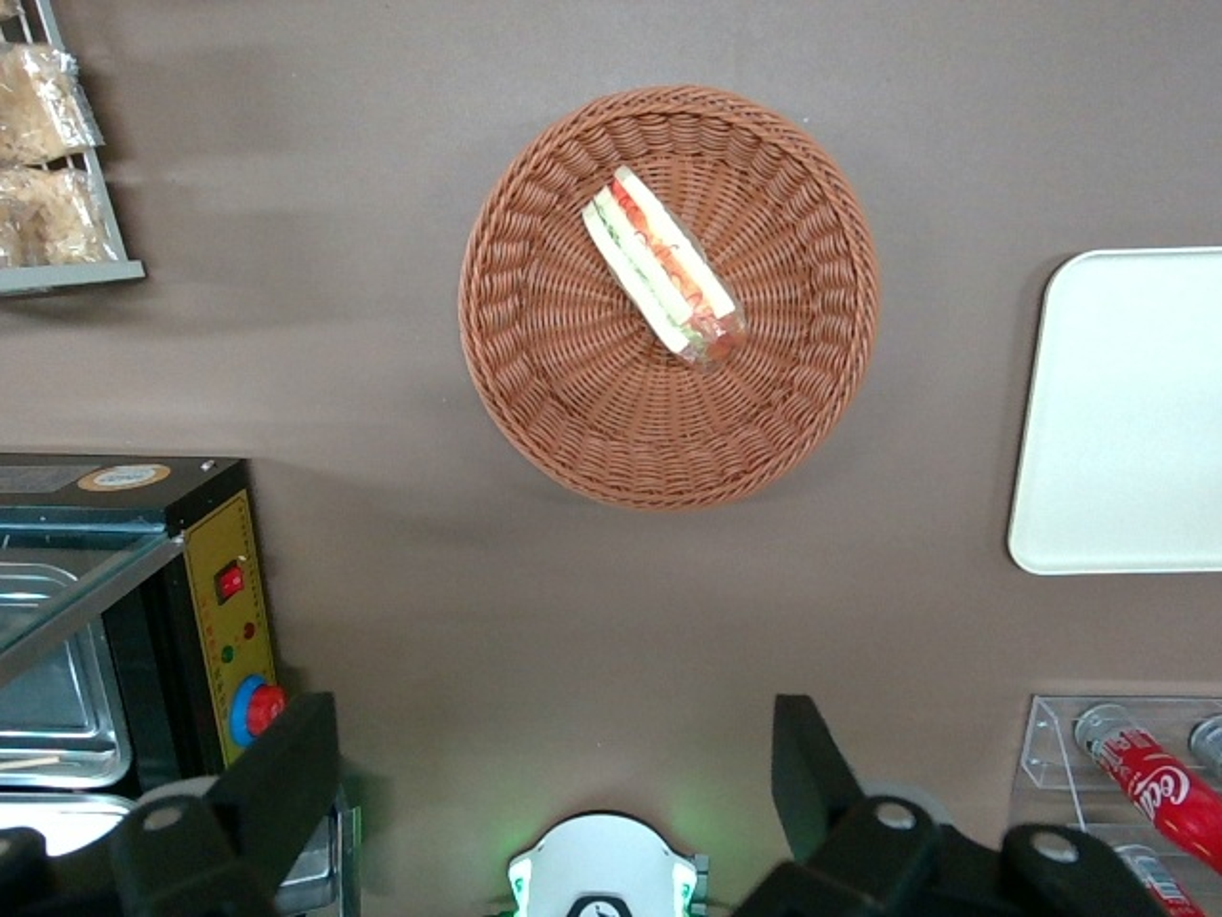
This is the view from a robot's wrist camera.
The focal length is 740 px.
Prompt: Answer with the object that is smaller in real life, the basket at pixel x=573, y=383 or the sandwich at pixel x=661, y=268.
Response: The sandwich.

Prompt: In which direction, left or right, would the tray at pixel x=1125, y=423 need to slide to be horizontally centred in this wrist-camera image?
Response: Left.

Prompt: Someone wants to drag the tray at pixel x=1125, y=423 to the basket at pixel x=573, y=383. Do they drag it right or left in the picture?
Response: Left.

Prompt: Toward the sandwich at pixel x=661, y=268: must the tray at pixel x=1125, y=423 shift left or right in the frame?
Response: Left.

